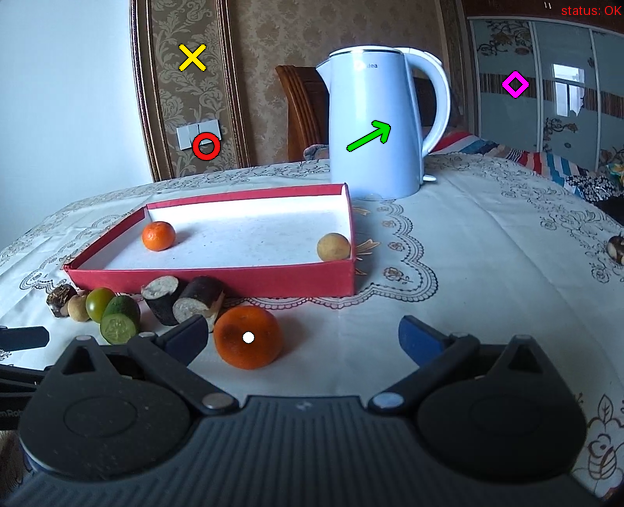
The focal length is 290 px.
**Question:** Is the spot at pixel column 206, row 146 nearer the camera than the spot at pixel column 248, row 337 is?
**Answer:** No.

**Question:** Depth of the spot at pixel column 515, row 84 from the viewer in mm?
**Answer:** 2215 mm.

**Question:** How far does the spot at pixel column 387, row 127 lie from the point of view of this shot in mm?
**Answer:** 380 mm.

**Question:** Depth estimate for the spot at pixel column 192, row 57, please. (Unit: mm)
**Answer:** 895 mm.

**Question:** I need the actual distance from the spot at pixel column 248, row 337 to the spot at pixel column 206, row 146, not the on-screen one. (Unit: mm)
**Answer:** 1067 mm.

